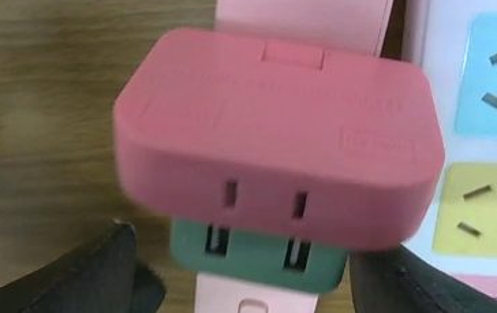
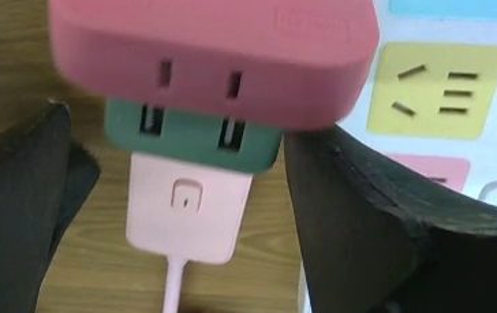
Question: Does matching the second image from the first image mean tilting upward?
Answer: no

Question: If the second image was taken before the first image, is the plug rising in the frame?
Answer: no

